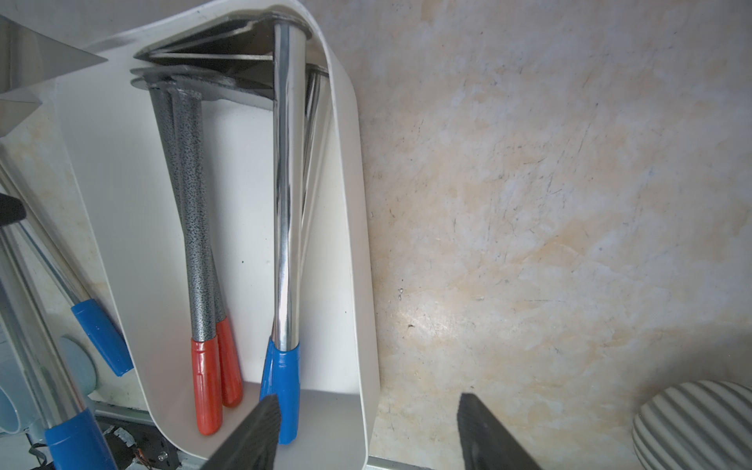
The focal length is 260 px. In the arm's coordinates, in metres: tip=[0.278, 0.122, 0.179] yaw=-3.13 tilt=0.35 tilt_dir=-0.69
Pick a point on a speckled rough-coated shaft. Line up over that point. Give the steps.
Speckled rough-coated shaft: pixel (186, 100)
Where the gripper would land: (420, 260)
Error right in the image ≈ -0.202 m
Error up in the image ≈ 0.130 m
Image right, in the arm's axes = (cos(yaw), sin(yaw)) = (cos(-3.13), sin(-3.13)) = (-1.000, -0.012)
Image up, in the arm's axes = (-sin(yaw), cos(yaw)) = (0.012, -1.000)
Move = error right × image right + error up × image up = -0.202 × (-1.000, -0.012) + 0.130 × (0.012, -1.000) = (0.204, -0.128) m
Goal = tip + move = (0.278, 0.122) + (0.204, -0.128) = (0.482, -0.006) m
Length of the move = √(0.204² + (-0.128)²) = 0.241 m
Lined up before the move (within 0.02 m)? 0.241 ≥ 0.02, so no
